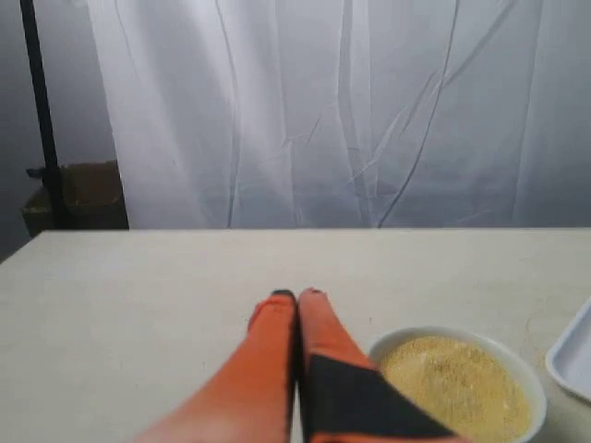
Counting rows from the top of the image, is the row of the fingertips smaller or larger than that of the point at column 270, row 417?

The row number is smaller for the fingertips.

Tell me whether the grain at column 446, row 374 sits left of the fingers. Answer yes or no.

no

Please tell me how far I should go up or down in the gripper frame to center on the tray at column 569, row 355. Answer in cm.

It's 21.3 centimeters down in the gripper's frame.

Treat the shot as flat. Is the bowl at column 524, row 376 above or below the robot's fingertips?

In the shot, the bowl at column 524, row 376 is below the robot's fingertips.

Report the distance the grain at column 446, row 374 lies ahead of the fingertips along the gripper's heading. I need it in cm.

18.4 centimeters or so.

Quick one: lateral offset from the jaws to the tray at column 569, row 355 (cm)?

It's 25.4 centimeters right.

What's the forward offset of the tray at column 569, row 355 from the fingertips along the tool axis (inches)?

9.8 inches or so.

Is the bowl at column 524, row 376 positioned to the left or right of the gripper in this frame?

My answer: right.

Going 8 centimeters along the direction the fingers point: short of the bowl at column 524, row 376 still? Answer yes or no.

yes

